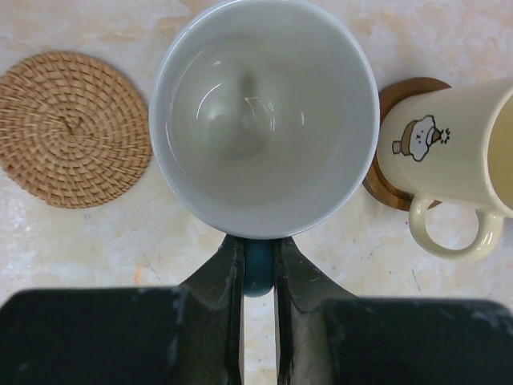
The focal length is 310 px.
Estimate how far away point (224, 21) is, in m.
0.103
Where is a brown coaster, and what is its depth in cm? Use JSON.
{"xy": [396, 92], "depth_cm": 24.3}
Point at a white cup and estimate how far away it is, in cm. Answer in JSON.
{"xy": [291, 70], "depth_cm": 13.1}
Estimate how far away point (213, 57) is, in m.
0.124
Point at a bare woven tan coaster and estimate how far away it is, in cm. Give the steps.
Position in the image: (75, 147)
Endpoints: (75, 54), (75, 207)
Size in pixels = 207 − 54 = 153 px
True size ≈ 9.9 cm
Distance from the camera = focal length × true size ÷ size in pixels = 310 × 9.9 ÷ 153 = 20.1 cm
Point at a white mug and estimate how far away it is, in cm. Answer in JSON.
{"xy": [446, 142], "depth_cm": 18.1}
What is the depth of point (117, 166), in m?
0.211
